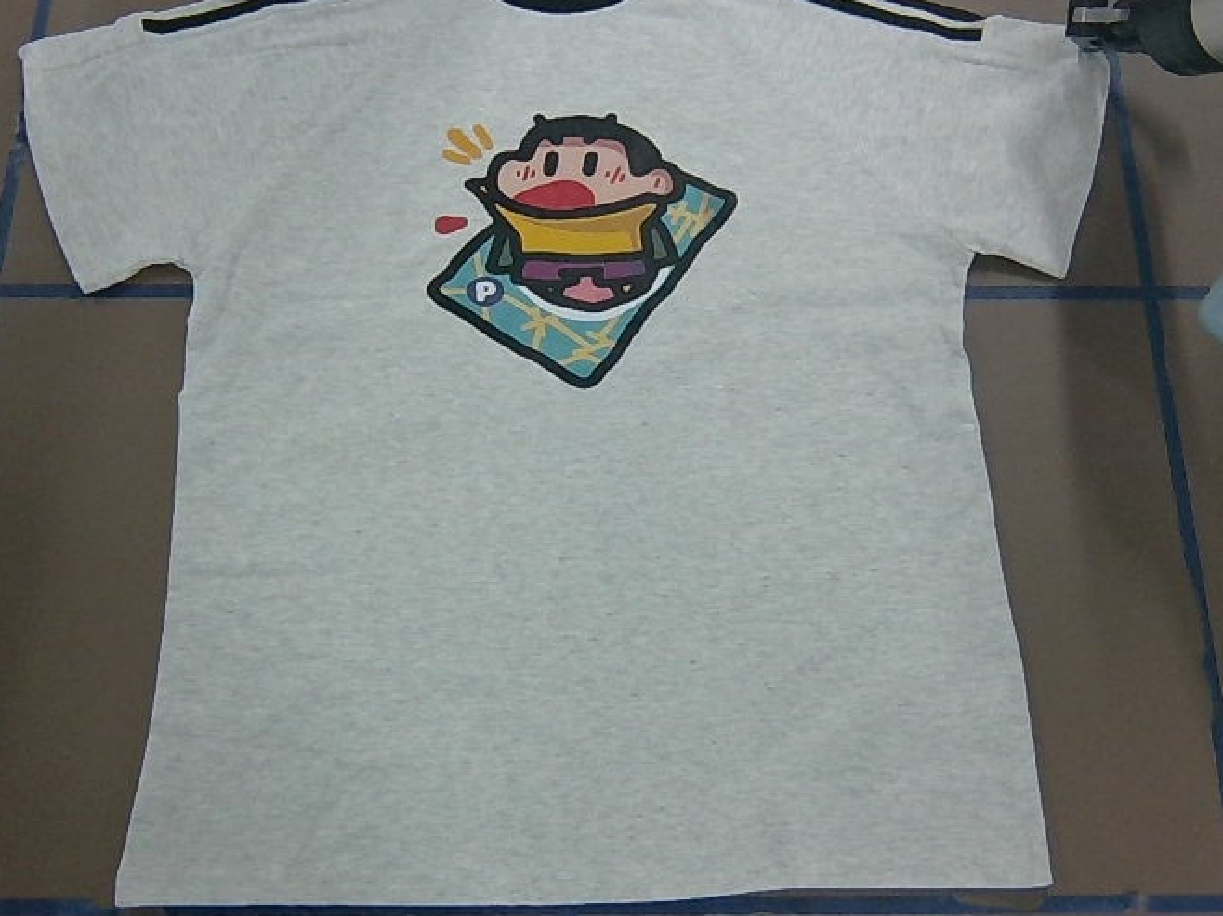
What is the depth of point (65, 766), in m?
0.781
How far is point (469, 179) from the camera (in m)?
0.929
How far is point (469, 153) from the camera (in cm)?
93.2
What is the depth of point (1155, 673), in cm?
80.8
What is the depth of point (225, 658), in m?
0.802
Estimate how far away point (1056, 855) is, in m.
0.765
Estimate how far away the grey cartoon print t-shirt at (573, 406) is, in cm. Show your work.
True size ≈ 53.0 cm
Endpoints: (173, 417), (973, 395)
Apparent size = √((973 - 173)² + (417 - 395)²) = 800 px
Focal length ≈ 1300 px
Depth = focal length × true size / apparent size = 1300 × 53.0 / 800 = 86.1 cm
